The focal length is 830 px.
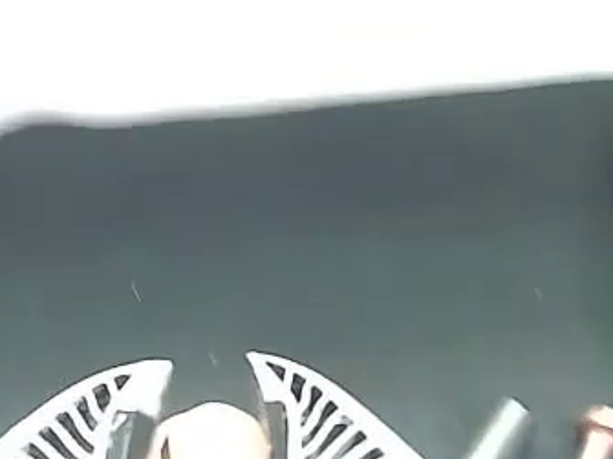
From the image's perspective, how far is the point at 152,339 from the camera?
1.106 feet

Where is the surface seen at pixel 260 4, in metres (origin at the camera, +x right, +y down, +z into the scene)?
(-0.023, -0.112, 0.414)

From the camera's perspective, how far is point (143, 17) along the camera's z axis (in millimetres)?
410

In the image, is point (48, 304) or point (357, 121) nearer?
point (48, 304)

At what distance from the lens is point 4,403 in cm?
31.2

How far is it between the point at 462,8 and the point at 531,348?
18.5 centimetres

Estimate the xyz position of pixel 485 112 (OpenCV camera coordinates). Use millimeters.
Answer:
(96, -63, 455)

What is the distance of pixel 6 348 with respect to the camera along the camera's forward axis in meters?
0.330

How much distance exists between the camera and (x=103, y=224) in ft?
1.242

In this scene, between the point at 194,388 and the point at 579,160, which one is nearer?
the point at 194,388

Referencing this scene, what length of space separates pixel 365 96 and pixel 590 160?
0.121 metres

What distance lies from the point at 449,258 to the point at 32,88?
23.1 cm

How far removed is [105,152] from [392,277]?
0.158 meters

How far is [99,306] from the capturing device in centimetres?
34.7

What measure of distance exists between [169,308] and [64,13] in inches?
6.32

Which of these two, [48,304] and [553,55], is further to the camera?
[553,55]

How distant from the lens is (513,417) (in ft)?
1.018

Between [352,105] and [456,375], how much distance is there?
177mm

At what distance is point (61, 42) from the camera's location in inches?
16.26

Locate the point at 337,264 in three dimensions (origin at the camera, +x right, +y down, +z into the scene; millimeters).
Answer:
(14, 15, 371)

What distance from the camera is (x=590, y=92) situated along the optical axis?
18.64 inches
